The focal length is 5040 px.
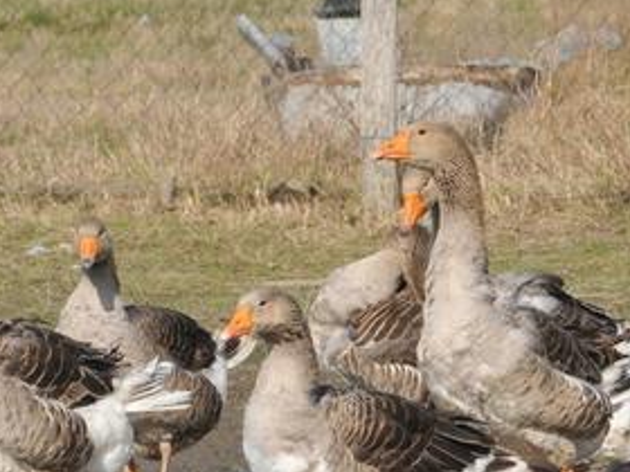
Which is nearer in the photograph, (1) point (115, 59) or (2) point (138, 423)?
(2) point (138, 423)

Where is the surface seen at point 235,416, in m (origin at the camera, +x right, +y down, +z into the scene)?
(-0.33, 0.74, 20.62)

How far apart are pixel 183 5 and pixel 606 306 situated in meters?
20.1

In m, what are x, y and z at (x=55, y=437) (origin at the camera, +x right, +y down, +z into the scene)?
(-0.82, 0.63, 15.86)

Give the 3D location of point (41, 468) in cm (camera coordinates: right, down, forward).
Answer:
(-87, 74, 1602)

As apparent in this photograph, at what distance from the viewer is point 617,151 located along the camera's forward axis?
88.8 ft

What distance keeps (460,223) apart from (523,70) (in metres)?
12.5

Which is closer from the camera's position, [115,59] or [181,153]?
[181,153]

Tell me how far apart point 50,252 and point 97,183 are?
2196 millimetres

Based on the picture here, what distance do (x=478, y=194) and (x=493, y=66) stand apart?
11982 mm

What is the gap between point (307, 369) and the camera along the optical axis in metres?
15.2

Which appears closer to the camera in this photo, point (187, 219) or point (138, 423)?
point (138, 423)

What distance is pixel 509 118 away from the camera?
28619 mm

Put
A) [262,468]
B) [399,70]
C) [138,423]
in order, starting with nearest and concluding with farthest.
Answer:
[262,468], [138,423], [399,70]

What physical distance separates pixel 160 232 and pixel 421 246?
21.6 ft

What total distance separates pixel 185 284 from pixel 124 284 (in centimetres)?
30

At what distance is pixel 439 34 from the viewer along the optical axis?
35296mm

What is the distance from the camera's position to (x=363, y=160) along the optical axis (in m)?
26.3

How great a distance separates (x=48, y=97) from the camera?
34.2 meters

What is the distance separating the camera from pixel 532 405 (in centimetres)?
1656

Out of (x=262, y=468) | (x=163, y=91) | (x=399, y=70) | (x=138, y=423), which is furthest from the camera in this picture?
(x=163, y=91)

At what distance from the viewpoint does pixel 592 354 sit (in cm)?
1746

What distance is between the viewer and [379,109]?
2578cm
